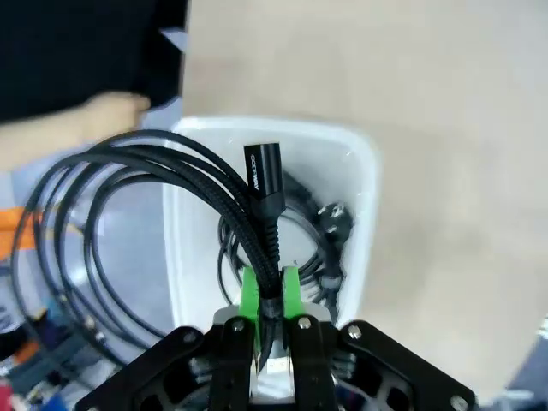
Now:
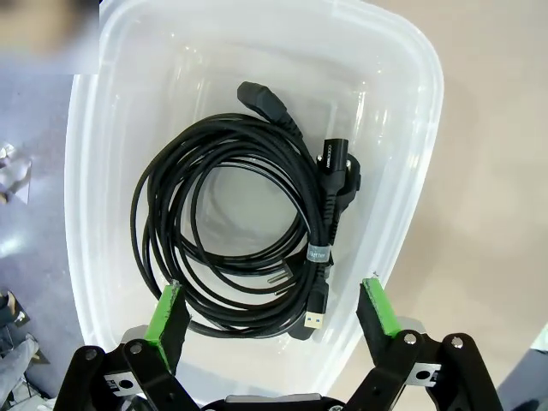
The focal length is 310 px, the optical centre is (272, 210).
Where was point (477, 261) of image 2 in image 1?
[465, 267]
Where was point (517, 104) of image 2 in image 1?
[483, 138]
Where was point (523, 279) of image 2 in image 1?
[513, 279]
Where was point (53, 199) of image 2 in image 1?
[128, 230]
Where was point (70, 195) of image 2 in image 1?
[168, 244]
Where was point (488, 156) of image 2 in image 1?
[461, 185]
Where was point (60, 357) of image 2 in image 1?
hidden
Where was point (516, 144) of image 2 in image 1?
[486, 171]
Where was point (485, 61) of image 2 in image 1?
[450, 109]
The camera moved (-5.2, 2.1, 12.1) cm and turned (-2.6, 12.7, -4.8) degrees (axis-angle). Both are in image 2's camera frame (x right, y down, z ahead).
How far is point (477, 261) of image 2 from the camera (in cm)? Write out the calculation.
Match in image 1: (465, 267)
Lens distortion: too large to triangulate
Estimated depth ≈ 27.2 cm
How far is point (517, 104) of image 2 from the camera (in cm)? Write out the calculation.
Match in image 1: (483, 138)
Lens distortion: too large to triangulate
Estimated depth ≈ 21.6 cm
